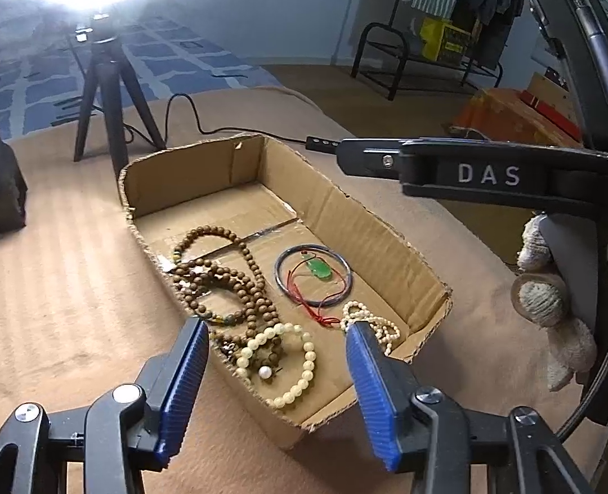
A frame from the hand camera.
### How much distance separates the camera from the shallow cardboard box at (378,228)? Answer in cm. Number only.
29.8

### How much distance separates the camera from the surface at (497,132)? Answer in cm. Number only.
139.3

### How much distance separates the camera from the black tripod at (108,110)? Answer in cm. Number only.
28.6

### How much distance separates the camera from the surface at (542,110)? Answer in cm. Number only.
138.5

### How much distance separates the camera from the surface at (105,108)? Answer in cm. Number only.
28.5

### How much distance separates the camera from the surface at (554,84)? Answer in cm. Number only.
130.0

